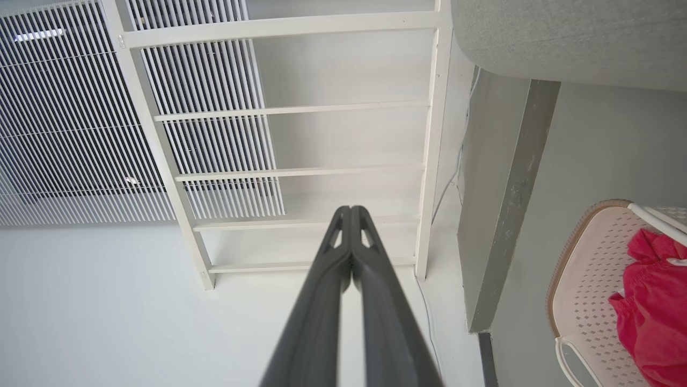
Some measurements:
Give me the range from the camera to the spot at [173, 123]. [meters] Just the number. 0.814
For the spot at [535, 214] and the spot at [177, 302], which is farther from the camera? spot at [177, 302]
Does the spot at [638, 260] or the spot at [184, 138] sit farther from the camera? spot at [184, 138]
